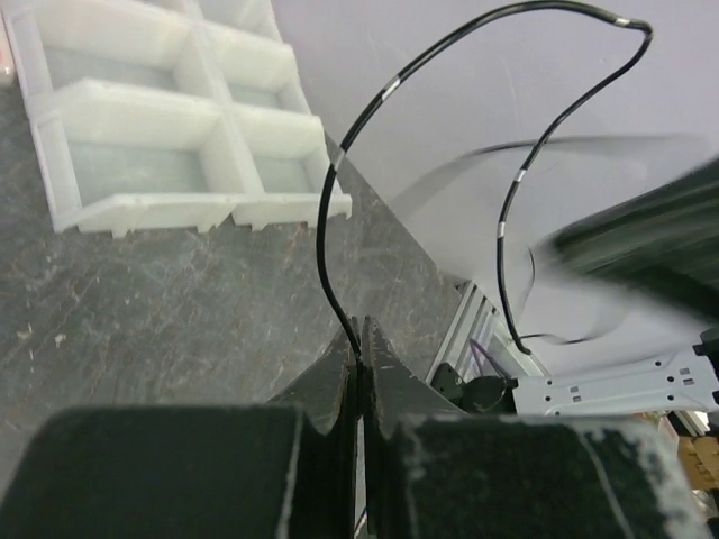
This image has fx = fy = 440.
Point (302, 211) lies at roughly 56.7 cm from the camera.
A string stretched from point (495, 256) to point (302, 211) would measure 38.5 cm.
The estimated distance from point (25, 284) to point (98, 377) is 10.1 cm.
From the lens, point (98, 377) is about 38.4 cm away.
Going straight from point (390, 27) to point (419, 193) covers 26.4 cm.
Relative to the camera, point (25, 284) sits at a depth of 37.6 cm.
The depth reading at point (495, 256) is 78.5 cm.
